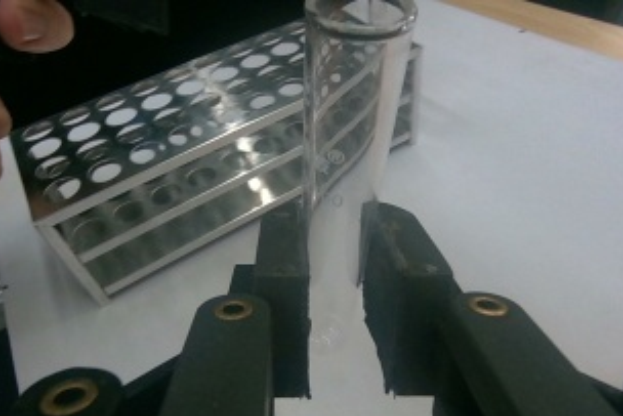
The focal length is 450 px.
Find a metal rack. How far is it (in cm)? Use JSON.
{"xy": [162, 162], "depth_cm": 23.1}
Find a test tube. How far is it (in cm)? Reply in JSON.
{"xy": [365, 56], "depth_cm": 5.8}
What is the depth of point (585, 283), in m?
0.232
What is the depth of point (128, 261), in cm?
26.2
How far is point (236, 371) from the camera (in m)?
0.061
